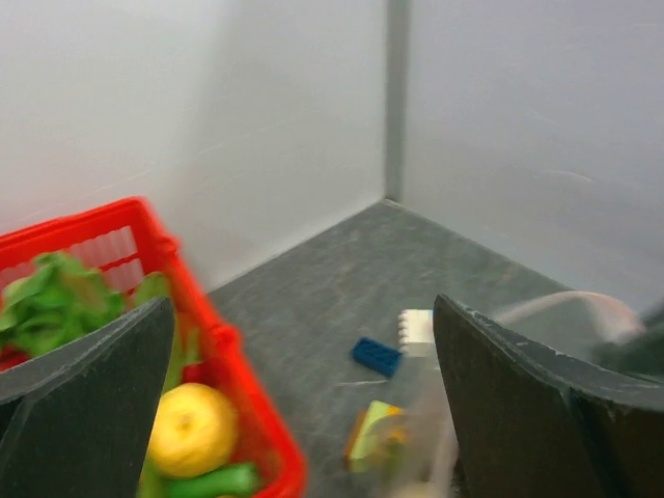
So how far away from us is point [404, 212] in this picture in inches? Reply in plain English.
It's about 37.0 inches away.
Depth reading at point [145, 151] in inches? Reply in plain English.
Around 24.8 inches.
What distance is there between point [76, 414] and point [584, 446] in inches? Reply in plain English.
roughly 3.5 inches
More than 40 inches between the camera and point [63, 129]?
no
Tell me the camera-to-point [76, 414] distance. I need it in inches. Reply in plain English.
Estimated at 3.3 inches.
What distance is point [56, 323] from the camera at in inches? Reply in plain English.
It's roughly 16.4 inches from the lens.
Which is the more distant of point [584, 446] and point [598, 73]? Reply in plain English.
Point [598, 73], I'd say.
